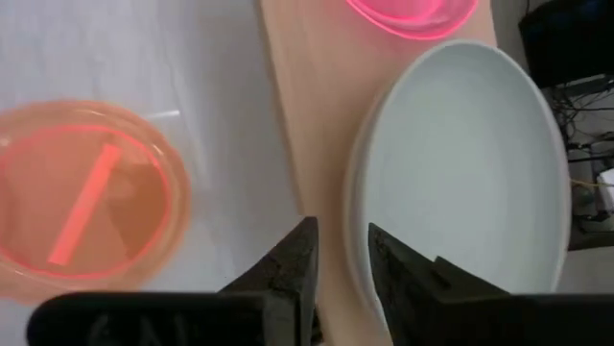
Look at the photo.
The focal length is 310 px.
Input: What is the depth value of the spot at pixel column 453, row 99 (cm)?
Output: Estimated at 20.9 centimetres.
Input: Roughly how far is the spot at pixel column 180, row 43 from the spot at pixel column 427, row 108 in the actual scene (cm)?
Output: I get 22.1 centimetres.
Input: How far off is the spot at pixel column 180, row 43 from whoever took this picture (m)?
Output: Maybe 0.280 metres.
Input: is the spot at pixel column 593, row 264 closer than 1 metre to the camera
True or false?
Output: False
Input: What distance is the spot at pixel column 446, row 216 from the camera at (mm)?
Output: The camera is 217 millimetres from the spot at pixel column 446, row 216.
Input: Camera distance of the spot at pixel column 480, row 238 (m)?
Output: 0.232 metres or so.
